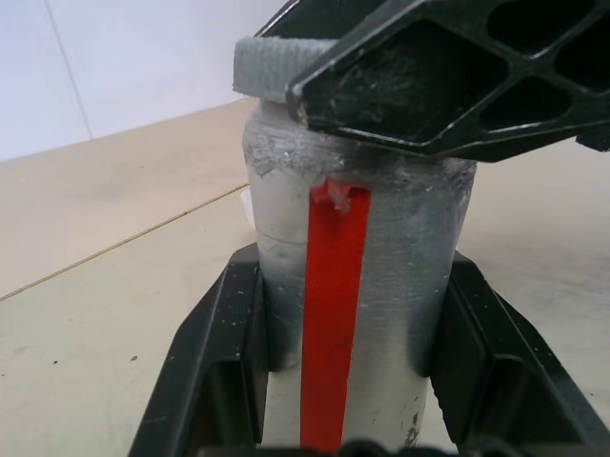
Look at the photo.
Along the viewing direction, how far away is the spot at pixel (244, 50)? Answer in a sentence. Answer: The camera is separated from the spot at pixel (244, 50) by 61mm.
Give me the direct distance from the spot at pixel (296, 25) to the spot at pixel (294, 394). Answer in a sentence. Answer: The vector from the spot at pixel (296, 25) to the spot at pixel (294, 394) has a length of 75mm.
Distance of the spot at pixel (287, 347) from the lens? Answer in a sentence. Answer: The z-distance from the camera to the spot at pixel (287, 347) is 77mm.
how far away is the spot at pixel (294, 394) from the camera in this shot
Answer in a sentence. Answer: From where the picture was taken, the spot at pixel (294, 394) is about 81mm away.
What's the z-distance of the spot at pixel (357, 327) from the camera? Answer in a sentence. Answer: The spot at pixel (357, 327) appears at a camera distance of 68mm.
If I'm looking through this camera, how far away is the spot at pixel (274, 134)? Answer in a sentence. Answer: The spot at pixel (274, 134) lies at roughly 62mm from the camera.
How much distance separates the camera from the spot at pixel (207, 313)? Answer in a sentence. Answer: The distance from the camera to the spot at pixel (207, 313) is 67mm.
